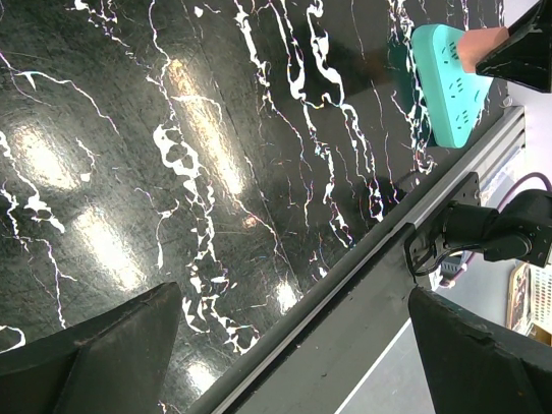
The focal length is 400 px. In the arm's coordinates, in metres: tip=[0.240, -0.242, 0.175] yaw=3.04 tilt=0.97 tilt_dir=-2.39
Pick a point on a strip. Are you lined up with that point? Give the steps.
Strip: pixel (443, 86)
Going straight down, the gripper lands at: (127, 236)
Error right in the picture ≈ 0.350 m
Error up in the picture ≈ 0.139 m
Picture right, in the arm's axes = (cos(yaw), sin(yaw)) = (cos(3.04), sin(3.04)) = (-0.995, 0.101)
Picture up, in the arm's axes = (-sin(yaw), cos(yaw)) = (-0.101, -0.995)
Move = error right * picture right + error up * picture up = 0.350 * (-0.995, 0.101) + 0.139 * (-0.101, -0.995) = (-0.362, -0.103) m
Target = tip + move = (0.240, -0.242) + (-0.362, -0.103) = (-0.122, -0.345) m
Length of the move = sqrt((-0.362)^2 + (-0.103)^2) = 0.376 m
Lined up (within 0.02 m)? 0.376 >= 0.02, so no
